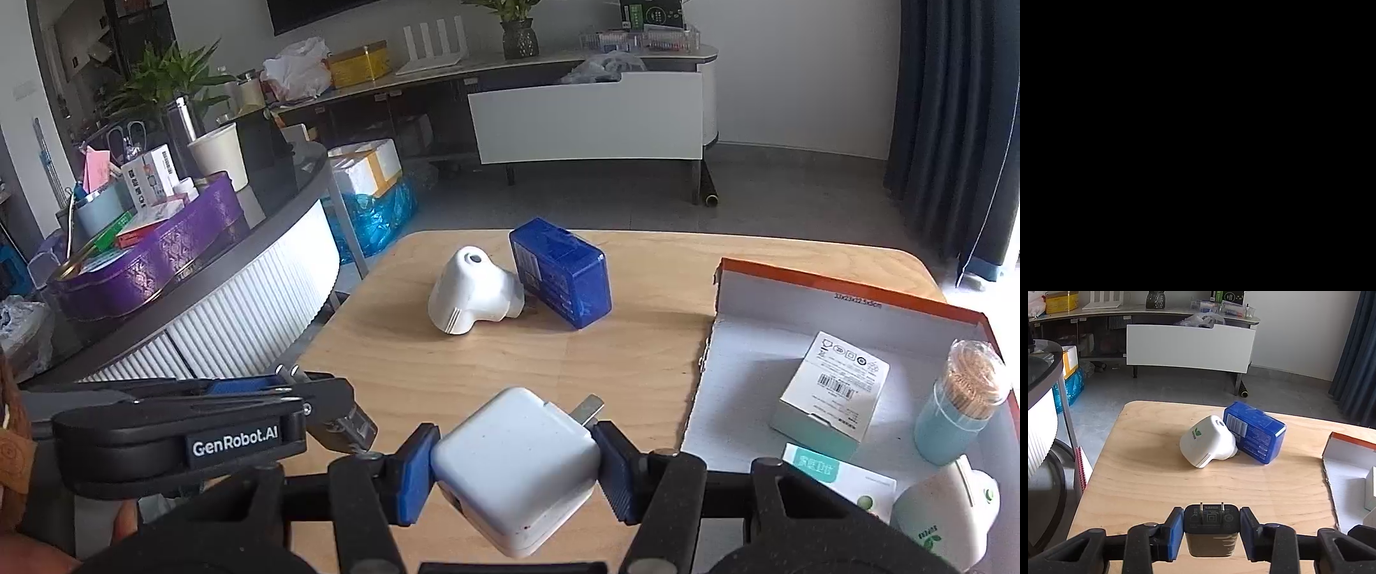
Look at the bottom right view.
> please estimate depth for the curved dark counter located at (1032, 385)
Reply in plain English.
The camera is separated from the curved dark counter located at (1032, 385) by 0.370 metres.
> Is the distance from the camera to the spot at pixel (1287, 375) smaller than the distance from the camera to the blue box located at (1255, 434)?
no
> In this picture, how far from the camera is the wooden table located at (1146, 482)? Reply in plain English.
Seen from the camera, the wooden table located at (1146, 482) lies at a depth of 0.292 metres.
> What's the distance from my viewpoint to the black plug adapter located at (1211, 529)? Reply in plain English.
From the viewpoint of this photo, the black plug adapter located at (1211, 529) is 0.126 metres away.
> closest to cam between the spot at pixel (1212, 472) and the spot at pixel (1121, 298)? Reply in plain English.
When the spot at pixel (1212, 472) and the spot at pixel (1121, 298) are compared by distance to the camera, the closer is the spot at pixel (1212, 472).
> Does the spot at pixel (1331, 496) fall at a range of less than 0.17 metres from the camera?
no
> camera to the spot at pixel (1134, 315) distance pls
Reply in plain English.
Measured from the camera, the spot at pixel (1134, 315) is 1.122 metres away.
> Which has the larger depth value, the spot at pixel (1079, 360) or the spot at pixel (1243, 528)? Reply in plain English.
Comparing the spot at pixel (1079, 360) with the spot at pixel (1243, 528), the object at greater depth is the spot at pixel (1079, 360).
